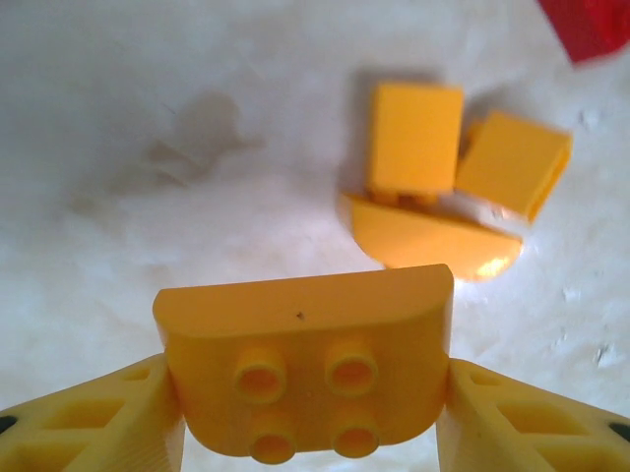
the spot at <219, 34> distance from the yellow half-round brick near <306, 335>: 0.122 m.
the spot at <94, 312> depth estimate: 0.161 m.
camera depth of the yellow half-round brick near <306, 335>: 0.066 m.
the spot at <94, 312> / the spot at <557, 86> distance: 0.212 m.
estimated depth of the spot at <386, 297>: 0.071 m.
